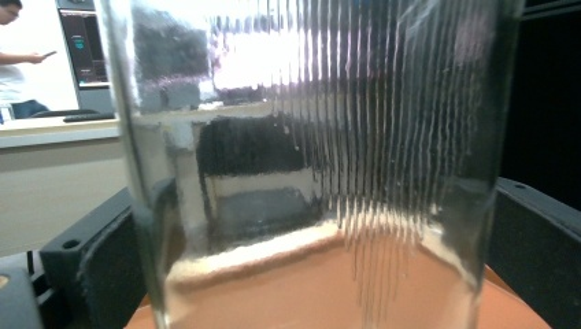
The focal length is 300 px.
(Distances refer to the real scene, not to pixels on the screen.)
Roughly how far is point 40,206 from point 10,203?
8.8cm

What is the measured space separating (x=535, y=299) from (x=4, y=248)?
1.611m

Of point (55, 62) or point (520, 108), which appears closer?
point (520, 108)

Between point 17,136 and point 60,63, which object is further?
point 60,63

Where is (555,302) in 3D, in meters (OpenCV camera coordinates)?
(0.060, 0.031, 0.067)

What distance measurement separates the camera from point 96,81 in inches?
57.04

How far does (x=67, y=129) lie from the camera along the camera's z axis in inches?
45.48

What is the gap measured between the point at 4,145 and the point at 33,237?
1.228ft

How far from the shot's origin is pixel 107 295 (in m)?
0.064

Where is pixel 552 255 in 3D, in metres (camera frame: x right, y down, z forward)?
(0.058, 0.020, 0.065)

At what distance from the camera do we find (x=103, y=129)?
1196mm

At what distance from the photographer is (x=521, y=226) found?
72 mm

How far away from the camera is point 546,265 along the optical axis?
0.222 feet

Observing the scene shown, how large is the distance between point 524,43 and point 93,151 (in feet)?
5.285

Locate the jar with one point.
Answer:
(308, 137)

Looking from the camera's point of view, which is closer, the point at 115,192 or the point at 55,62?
the point at 115,192

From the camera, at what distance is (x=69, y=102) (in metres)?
3.454

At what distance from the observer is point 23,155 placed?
1102 mm
